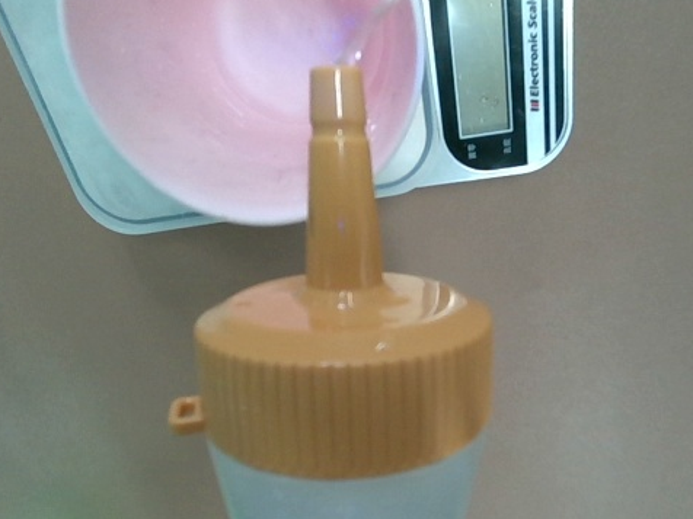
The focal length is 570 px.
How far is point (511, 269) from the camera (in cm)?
27.9
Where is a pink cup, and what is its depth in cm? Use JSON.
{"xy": [192, 57], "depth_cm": 16.2}
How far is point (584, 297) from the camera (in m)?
0.286
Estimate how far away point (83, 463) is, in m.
0.347
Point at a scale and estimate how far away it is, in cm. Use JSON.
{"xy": [494, 112], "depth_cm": 22.2}
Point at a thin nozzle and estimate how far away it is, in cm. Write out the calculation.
Position in the image: (345, 242)
Opposite edges: (309, 178), (371, 178)
Size in pixels = 371 − 309 = 62 px
Actual size ≈ 1.4 cm
Distance from the camera = focal length × actual size / size in pixels = 570 × 1.4 / 62 = 12.9 cm
